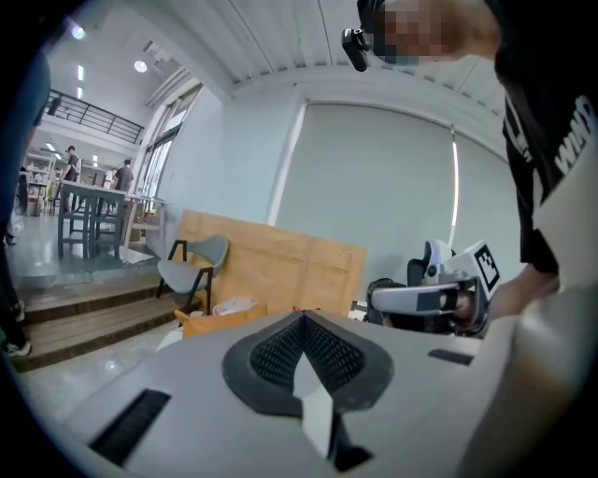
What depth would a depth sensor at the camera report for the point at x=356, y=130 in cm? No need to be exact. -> Approximately 118 centimetres.
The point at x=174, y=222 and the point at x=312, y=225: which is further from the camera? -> My answer is the point at x=174, y=222.
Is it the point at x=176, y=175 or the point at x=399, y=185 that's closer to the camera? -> The point at x=399, y=185 is closest.
